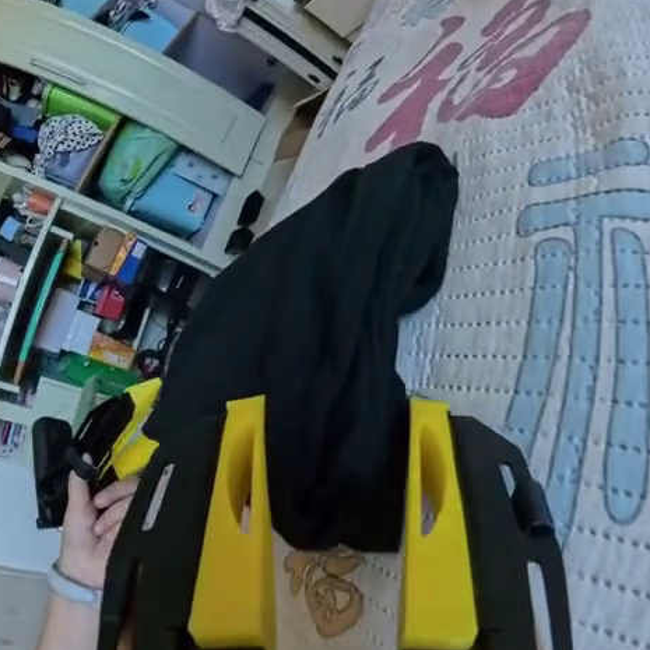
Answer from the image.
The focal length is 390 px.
1. I want the one farther from the camera, the spot at pixel (161, 260) or the spot at pixel (621, 509).
The spot at pixel (161, 260).
2. The spot at pixel (645, 228) nearer to the lens than the spot at pixel (222, 200)? Yes or no?
Yes.
3. Which is farther from the spot the photo was taken from, the spot at pixel (413, 98) or the spot at pixel (81, 298)?
The spot at pixel (81, 298).
4. How far apart, point to point, are the spot at pixel (161, 260) and the spot at pixel (190, 87)?
0.81 metres.
5. The spot at pixel (190, 87) — depth?
1.59 metres.
6. So how far is the spot at pixel (222, 200) from the spot at pixel (621, 509)?
1.89 metres.
